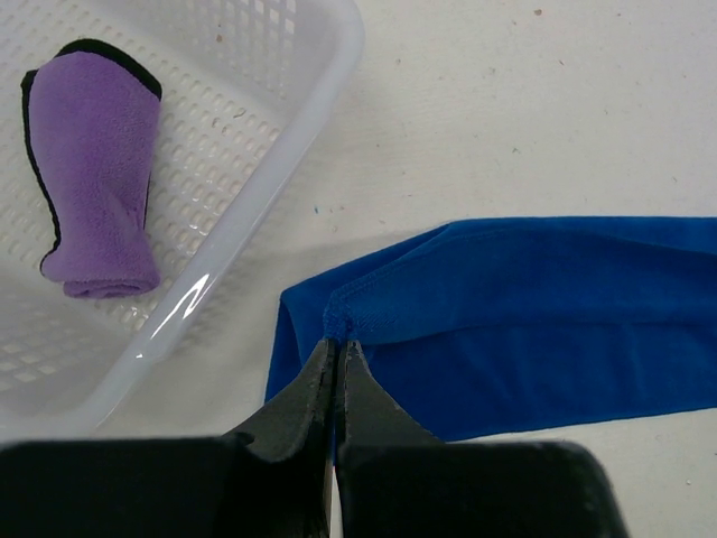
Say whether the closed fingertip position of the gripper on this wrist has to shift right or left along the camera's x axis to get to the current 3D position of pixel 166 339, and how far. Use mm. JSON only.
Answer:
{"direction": "left", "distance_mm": 78}

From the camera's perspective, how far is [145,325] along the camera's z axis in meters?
0.188

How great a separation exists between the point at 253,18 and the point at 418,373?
24.6cm

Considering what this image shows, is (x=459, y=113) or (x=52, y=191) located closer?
(x=52, y=191)

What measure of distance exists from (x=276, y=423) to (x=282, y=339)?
0.216 m

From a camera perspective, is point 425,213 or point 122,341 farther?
point 425,213

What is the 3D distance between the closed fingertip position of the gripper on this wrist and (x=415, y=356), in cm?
16.2

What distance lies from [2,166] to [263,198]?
0.713 feet

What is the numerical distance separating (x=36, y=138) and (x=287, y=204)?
0.486 feet

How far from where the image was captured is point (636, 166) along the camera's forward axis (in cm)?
34.0

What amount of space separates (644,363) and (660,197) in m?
0.130

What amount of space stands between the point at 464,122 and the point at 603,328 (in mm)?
184

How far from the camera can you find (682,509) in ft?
0.988

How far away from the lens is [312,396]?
94 millimetres

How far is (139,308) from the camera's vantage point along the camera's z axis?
0.927ft

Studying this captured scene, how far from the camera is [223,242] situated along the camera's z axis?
7.70 inches

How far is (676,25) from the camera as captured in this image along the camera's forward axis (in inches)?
14.36

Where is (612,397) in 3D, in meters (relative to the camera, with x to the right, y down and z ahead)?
(0.176, 0.089, 0.308)

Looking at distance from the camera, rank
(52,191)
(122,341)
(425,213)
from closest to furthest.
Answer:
(52,191), (122,341), (425,213)

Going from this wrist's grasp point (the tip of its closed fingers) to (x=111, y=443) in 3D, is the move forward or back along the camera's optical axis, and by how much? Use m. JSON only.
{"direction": "back", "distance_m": 0.115}

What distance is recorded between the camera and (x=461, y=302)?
0.303 metres

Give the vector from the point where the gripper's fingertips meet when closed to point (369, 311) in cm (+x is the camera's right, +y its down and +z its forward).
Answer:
(1.0, 0.1, 14.0)

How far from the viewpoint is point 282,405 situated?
8.9 centimetres

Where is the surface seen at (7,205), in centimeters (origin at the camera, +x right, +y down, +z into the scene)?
(-23.7, -4.4, 28.5)

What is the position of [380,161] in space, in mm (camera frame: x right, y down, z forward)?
(11, -81, 320)

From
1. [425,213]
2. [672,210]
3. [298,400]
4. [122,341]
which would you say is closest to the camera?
[298,400]

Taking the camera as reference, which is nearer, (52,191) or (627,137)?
(52,191)
